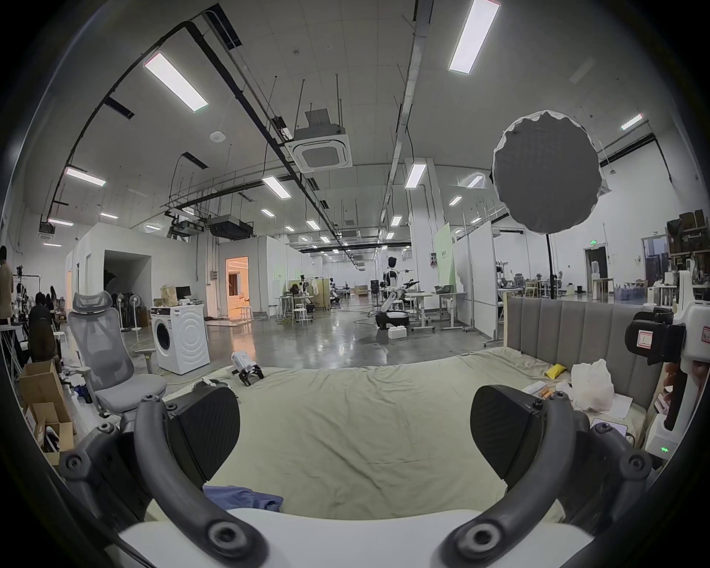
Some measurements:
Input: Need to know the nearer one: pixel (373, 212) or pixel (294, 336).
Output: pixel (294, 336)
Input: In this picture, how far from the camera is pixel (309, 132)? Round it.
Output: 2.8 m
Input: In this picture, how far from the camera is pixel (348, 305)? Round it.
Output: 7.5 m
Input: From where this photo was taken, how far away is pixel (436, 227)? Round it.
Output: 6.2 m
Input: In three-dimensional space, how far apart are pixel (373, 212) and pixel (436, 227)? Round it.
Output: 3.0 m
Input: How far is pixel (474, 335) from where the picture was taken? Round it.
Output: 3.2 m
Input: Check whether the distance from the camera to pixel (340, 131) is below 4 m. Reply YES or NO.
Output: YES
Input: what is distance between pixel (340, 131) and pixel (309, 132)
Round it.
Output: 0.5 m
